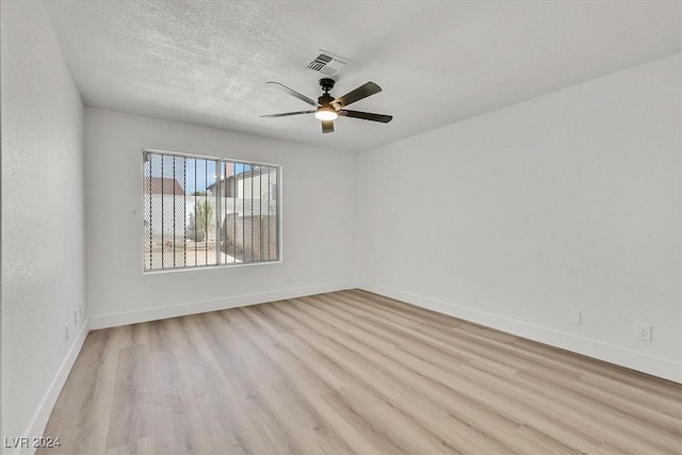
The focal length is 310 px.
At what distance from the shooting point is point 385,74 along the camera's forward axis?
286cm

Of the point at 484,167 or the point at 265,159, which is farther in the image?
the point at 265,159

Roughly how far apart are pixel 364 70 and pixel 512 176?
214cm

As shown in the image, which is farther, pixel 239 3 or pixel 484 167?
pixel 484 167

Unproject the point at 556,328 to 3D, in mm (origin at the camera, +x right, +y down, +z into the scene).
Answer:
(2259, 1060, 3230)

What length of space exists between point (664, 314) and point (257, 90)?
4.21m

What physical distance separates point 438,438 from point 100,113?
4.72 m

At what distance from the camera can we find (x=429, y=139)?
4.61 m

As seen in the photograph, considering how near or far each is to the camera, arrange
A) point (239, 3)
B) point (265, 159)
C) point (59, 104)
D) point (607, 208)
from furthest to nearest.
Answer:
point (265, 159) → point (607, 208) → point (59, 104) → point (239, 3)

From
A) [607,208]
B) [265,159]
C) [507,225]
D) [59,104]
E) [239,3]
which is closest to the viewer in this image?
[239,3]

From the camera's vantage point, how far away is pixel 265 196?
5.14 meters

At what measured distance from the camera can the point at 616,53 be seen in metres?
2.51

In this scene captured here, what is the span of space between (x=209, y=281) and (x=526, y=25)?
451 cm

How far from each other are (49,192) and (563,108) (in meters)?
4.52

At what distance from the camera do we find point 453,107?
3.65 meters

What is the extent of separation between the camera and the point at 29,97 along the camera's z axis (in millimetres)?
1727

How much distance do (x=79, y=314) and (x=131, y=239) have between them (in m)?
1.06

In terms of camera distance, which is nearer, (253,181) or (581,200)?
(581,200)

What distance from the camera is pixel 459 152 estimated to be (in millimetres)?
4191

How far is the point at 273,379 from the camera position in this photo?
253 centimetres

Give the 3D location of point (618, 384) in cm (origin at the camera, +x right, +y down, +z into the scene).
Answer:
(222, 125, 246)

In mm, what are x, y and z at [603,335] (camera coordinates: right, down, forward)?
(2479, 1016, 2912)

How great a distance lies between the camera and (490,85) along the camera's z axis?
3076mm
